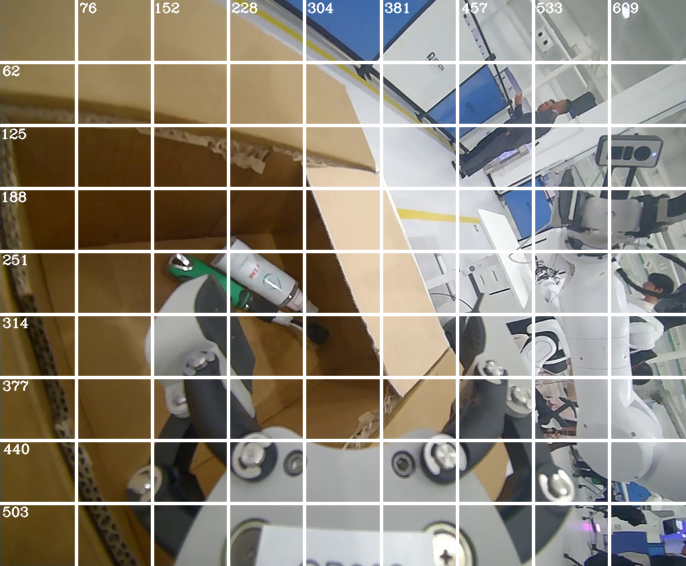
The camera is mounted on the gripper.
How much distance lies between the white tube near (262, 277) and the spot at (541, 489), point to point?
about 0.279 meters
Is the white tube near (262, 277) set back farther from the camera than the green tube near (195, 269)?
yes
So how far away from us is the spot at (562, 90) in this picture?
about 4.726 meters
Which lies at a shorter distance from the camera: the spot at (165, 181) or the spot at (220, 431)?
the spot at (220, 431)
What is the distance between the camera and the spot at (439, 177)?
about 3.476 meters
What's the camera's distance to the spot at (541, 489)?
about 0.061 meters
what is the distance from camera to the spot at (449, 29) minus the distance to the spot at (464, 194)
about -1.605 meters
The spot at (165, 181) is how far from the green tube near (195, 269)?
about 0.094 meters
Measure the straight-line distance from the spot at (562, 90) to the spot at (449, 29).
about 4.124 meters
